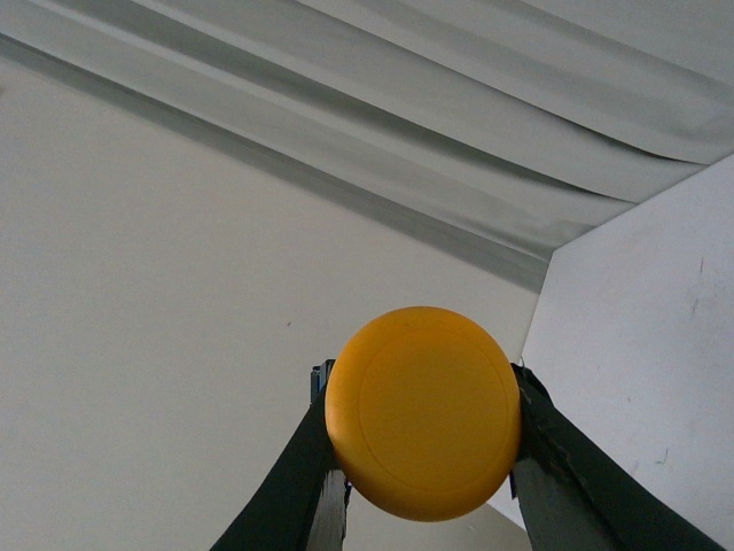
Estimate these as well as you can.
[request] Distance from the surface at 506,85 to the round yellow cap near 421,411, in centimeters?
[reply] In the real scene, the round yellow cap near 421,411 and the surface at 506,85 are separated by 49.1 cm, point to point.
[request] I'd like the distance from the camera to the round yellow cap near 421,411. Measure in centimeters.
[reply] The distance between the lens and the round yellow cap near 421,411 is 8.1 cm.
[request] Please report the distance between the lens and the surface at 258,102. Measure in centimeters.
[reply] From where the picture was taken, the surface at 258,102 is about 67.5 cm away.
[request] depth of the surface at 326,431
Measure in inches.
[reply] From the viewpoint of this photo, the surface at 326,431 is 3.1 in away.
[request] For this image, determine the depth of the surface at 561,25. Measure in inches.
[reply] The camera is separated from the surface at 561,25 by 15.9 in.
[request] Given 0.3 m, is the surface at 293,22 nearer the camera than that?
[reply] no
